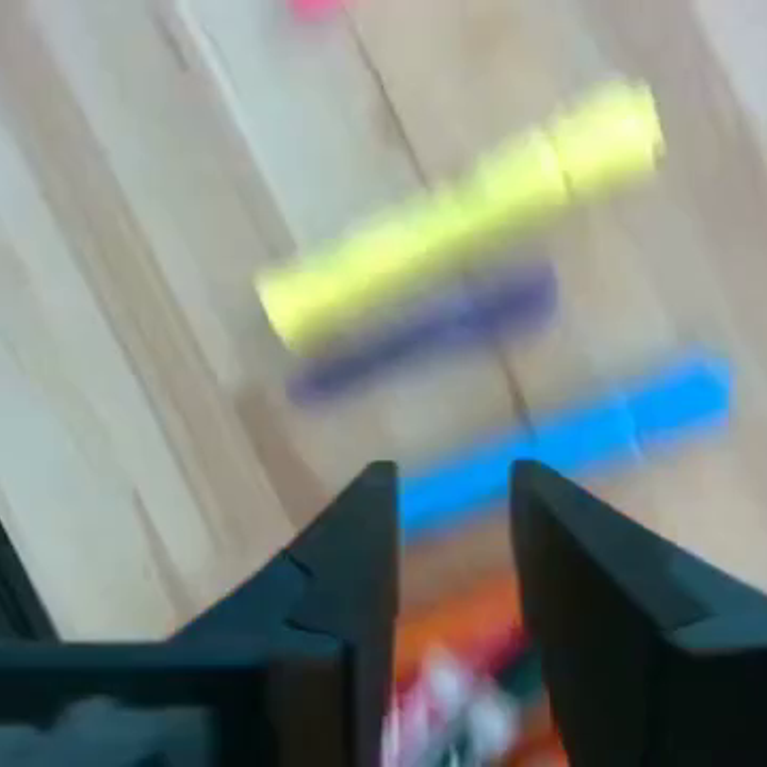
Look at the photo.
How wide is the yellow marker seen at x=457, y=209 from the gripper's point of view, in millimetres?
roughly 26 mm
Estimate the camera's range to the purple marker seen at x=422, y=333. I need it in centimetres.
roughly 21.9 cm
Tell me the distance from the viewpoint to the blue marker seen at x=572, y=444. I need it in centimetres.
roughly 20.7 cm
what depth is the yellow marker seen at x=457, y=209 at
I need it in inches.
roughly 8.1 in
